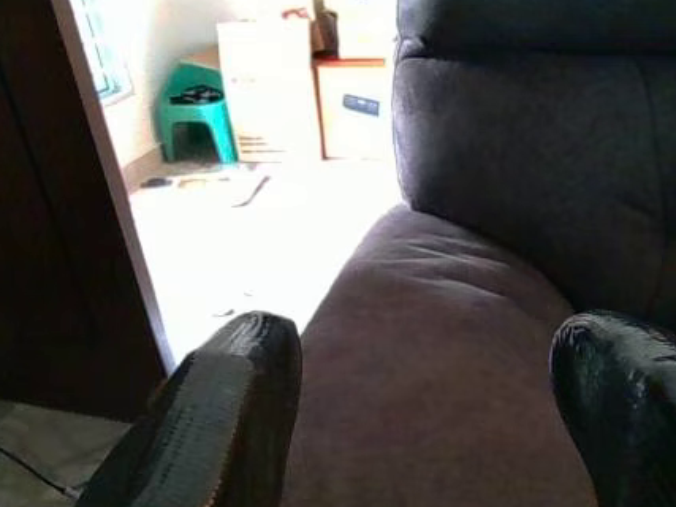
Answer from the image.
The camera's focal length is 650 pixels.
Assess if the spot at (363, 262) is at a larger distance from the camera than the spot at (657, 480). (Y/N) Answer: Y
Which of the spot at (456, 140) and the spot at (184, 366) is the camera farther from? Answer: The spot at (456, 140)
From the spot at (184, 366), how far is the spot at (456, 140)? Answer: Roughly 642 mm
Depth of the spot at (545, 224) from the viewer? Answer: Roughly 657 mm
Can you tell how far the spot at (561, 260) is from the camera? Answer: Roughly 658 mm
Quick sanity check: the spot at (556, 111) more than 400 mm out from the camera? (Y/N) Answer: Y
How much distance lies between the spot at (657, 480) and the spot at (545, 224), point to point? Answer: Roughly 623 mm
